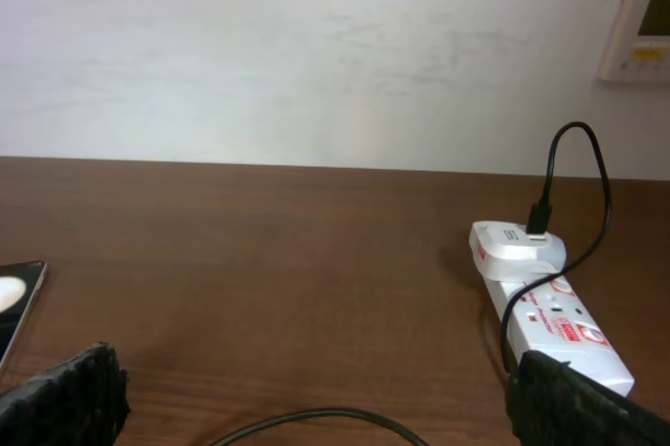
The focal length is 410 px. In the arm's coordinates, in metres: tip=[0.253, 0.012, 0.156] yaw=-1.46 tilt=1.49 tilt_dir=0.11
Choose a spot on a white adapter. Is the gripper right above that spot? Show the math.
White adapter: at (554, 327)
Spot straight below the gripper: below the image
Gap right in the image ≈ 0.174 m
Gap up in the image ≈ 0.163 m
Image right, in the arm's axes = (cos(yaw), sin(yaw)) = (cos(-1.46), sin(-1.46)) = (0.111, -0.994)
Image up, in the arm's axes = (-sin(yaw), cos(yaw)) = (0.994, 0.111)
Move = gap right · image right + gap up · image up = 0.174 · (0.111, -0.994) + 0.163 · (0.994, 0.111) = (0.181, -0.155) m
Goal = tip + move = (0.253, 0.012) + (0.181, -0.155) = (0.434, -0.143) m
Distance to move = √(0.181² + (-0.155)²) = 0.238 m
Lined up (within 0.02 m)? 0.238 ≥ 0.02, so no
